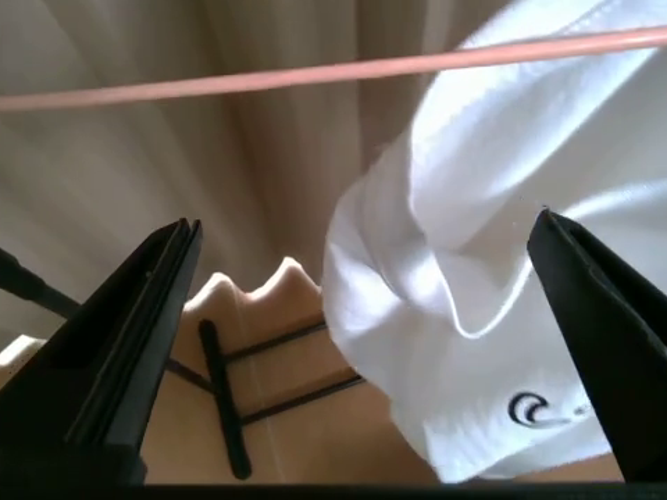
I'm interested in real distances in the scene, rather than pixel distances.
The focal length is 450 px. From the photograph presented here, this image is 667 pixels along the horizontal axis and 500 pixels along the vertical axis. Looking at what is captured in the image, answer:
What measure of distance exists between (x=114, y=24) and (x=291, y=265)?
834 mm

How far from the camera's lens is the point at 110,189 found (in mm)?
800

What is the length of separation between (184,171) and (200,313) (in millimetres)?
570

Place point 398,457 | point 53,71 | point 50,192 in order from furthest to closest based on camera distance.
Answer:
point 398,457 > point 50,192 > point 53,71

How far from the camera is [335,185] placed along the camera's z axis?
1017 mm

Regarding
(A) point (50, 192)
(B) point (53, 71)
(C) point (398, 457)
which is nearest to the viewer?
(B) point (53, 71)

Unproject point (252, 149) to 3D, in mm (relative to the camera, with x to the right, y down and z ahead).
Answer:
(-152, -189, 845)

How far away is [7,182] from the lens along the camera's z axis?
696mm

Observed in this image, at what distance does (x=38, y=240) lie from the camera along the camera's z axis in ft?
2.752

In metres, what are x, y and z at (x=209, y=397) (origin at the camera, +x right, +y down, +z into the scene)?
(-0.325, 0.387, 1.176)

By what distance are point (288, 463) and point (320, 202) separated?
63.9 cm

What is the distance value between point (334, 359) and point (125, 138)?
755mm

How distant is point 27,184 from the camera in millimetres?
713

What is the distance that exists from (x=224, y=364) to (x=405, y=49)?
2.885 ft

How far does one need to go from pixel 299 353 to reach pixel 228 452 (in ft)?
0.976

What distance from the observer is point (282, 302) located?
1287mm

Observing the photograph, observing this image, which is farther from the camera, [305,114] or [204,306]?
[204,306]

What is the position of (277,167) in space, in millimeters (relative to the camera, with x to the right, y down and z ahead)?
(-114, -167, 912)

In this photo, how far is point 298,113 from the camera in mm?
796

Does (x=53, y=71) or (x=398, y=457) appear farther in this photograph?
(x=398, y=457)

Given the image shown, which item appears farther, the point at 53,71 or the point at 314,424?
the point at 314,424

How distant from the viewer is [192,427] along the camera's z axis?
3.756 feet

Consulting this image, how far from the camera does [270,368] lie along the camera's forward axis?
47.29 inches
